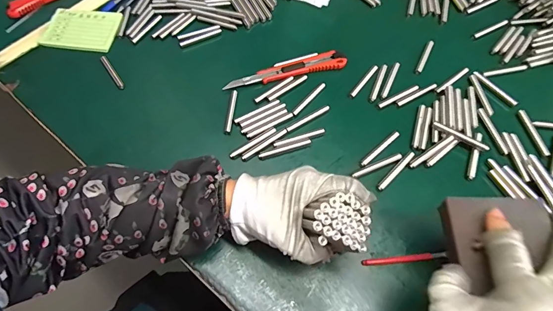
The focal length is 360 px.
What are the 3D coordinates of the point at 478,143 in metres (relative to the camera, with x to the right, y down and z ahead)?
(0.215, -0.014, 0.397)

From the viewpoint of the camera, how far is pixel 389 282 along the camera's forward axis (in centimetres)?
33.7

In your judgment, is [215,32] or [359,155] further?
[215,32]

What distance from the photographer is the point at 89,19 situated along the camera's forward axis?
1.597 ft

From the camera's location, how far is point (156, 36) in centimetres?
47.4

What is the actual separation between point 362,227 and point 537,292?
110mm

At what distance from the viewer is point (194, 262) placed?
0.337 m

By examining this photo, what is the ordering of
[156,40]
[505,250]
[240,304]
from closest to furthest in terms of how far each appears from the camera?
1. [505,250]
2. [240,304]
3. [156,40]

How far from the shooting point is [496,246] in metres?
0.256

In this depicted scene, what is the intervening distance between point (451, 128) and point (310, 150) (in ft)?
0.517

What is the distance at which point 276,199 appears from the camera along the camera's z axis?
304 millimetres

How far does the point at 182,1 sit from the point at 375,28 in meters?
0.274

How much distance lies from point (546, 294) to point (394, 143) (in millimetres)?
200

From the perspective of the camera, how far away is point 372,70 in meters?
0.448

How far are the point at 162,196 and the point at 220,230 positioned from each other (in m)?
0.061

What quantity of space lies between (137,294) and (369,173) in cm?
35.5

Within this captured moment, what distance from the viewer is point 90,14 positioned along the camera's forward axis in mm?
487

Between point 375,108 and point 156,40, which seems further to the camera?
point 156,40

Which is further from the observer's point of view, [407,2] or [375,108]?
[407,2]

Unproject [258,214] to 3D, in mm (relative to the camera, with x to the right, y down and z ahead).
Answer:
(-16, 49, 303)

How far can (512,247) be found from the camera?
0.251 metres

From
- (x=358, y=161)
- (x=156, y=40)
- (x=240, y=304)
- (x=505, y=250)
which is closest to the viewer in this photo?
(x=505, y=250)

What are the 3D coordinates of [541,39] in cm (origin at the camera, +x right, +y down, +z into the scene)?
(34.4, -15.1, 47.8)
